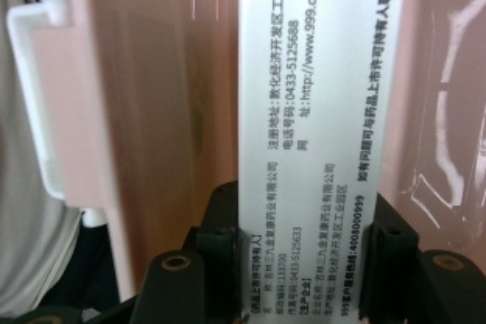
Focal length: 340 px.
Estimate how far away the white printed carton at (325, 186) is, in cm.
7.8
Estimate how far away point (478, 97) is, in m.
0.170
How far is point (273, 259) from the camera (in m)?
0.083
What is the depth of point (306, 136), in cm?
7.3
